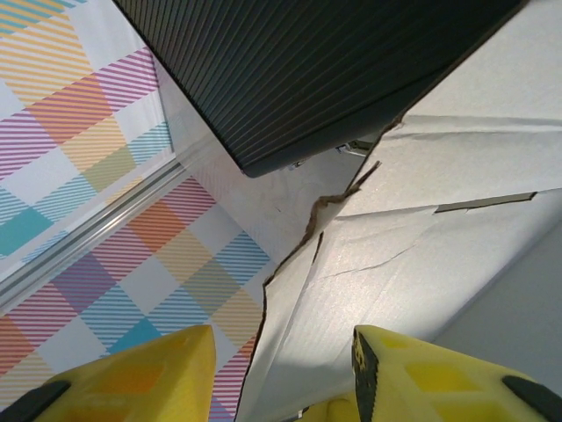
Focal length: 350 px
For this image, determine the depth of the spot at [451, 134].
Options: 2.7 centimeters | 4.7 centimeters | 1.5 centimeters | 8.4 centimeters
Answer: 8.4 centimeters
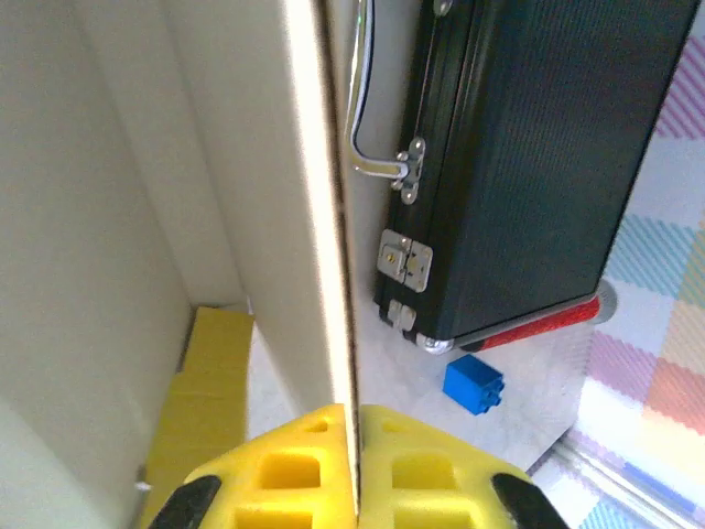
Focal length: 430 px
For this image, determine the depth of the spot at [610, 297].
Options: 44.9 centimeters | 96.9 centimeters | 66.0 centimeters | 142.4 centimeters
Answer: 44.9 centimeters
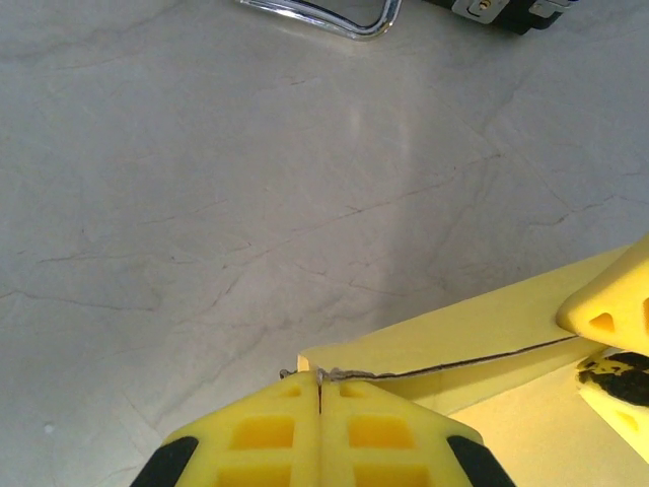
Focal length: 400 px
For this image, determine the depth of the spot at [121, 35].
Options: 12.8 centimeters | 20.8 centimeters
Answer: 20.8 centimeters
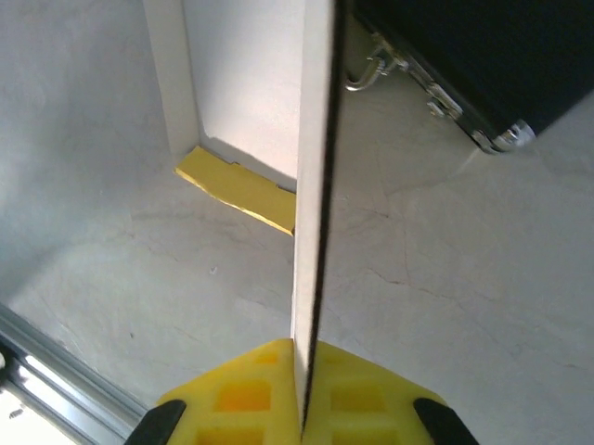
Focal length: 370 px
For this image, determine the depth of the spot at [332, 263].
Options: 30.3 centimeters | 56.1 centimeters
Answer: 30.3 centimeters
